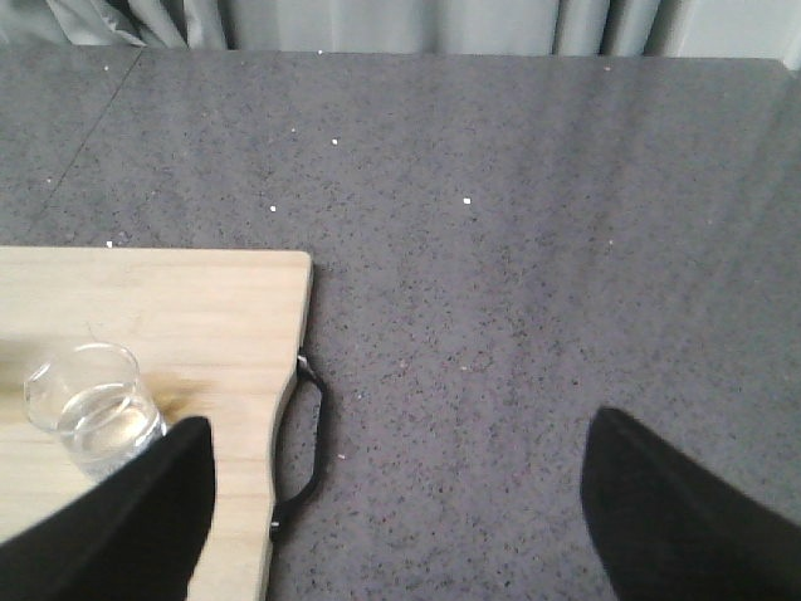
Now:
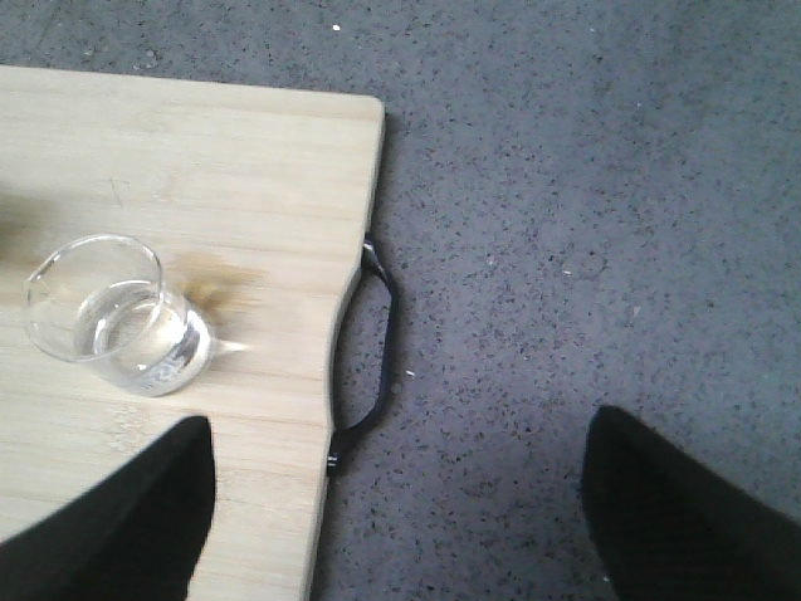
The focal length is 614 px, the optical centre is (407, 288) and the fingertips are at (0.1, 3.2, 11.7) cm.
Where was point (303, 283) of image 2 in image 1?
[248, 388]
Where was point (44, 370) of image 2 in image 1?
[24, 474]
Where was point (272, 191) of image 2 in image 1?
[222, 322]
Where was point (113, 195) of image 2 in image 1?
[89, 334]
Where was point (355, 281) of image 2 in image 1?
[291, 384]
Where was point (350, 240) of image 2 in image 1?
[286, 353]
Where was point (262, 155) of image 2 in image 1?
[213, 297]
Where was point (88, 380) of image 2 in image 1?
[62, 477]
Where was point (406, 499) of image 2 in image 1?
[341, 558]
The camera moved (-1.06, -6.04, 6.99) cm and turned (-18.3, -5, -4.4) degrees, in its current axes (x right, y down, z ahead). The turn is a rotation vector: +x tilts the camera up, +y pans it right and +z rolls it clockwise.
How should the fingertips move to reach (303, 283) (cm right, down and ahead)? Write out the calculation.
Same point in image 1: (248, 388)
Lens distortion: small
Without the rotation = (248, 388) rotated by (18.3, 5, 4.4) degrees = (305, 180)
Shift in y = 180 - 283 = -103 px
Pixels from centre = 180 - 288 = -108 px
Depth = (focal length * move down - pixels from centre * move ahead) / shift = (614 * (-6.04) - (-108) * 6.99) / (-103) = (-3708.56 - (-754.92)) / (-103) = -2953.64 / (-103) = 28.7 cm
Right of the camera = (x - centre x) * depth / focal length = (303 - 407) * 28.7 / 614 = -4.9 cm
Down from the camera = (y - centre y) * depth / focal length = (283 - 288) * 28.7 / 614 = -0.2 cm
Offset = (right, down, depth) - fingertips = (-4.9, -0.2, 28.7) - (0.1, 3.2, 11.7) = (-5.0, -3.4, 17.0) cm
Is that point where the fingertips would close? no
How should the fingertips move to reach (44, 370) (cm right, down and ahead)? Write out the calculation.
Same point in image 1: (24, 474)
Lens distortion: small
Without the rotation = (24, 474) rotated by (18.3, 5, 4.4) degrees = (102, 243)
Shift in y = 243 - 370 = -127 px
Pixels from centre = 243 - 288 = -45 px
Depth = (focal length * move down - pixels from centre * move ahead) / shift = (614 * (-6.04) - (-45) * 6.99) / (-127) = (-3708.56 - (-314.55)) / (-127) = -3394.01 / (-127) = 26.7 cm
Right of the camera ~ -15.5 cm
Down from the camera ~ 3.5 cm
Offset = (right, down, depth) - fingertips = (-15.5, 3.5, 26.7) - (0.1, 3.2, 11.7) = (-15.6, 0.3, 15.0) cm
Is that point where the fingertips would close? no
